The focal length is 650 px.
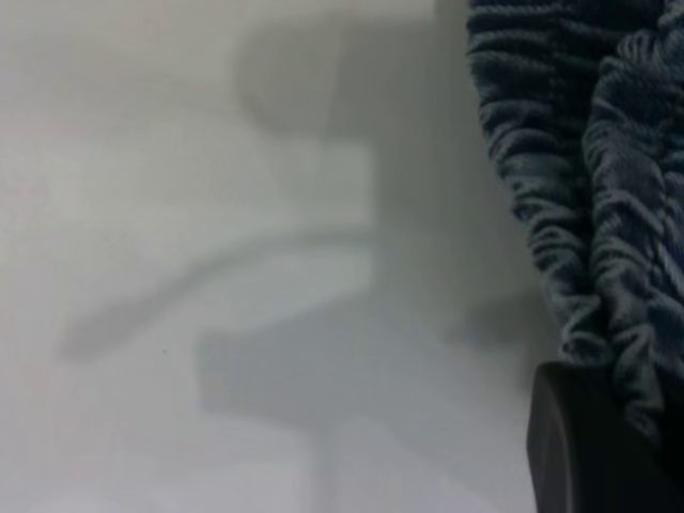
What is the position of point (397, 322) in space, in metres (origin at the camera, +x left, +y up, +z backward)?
(-0.012, -0.014, -0.162)

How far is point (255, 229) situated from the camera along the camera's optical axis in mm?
161

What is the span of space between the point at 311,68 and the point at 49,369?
0.321 ft

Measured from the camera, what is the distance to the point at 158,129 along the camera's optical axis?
0.522 feet

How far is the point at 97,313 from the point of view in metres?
0.162

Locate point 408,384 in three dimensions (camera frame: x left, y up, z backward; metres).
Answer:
(-0.015, -0.030, -0.163)

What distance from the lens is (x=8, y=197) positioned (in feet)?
0.526

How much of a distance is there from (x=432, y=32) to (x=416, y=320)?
2.73 inches

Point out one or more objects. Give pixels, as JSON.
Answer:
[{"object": "ruched band", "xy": [597, 182]}]

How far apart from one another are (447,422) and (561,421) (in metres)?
0.061

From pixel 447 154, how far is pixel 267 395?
0.244ft

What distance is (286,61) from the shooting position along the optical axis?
0.158m

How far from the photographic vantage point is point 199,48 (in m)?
0.158

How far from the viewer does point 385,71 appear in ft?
0.517

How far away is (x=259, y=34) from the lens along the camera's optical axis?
0.157m
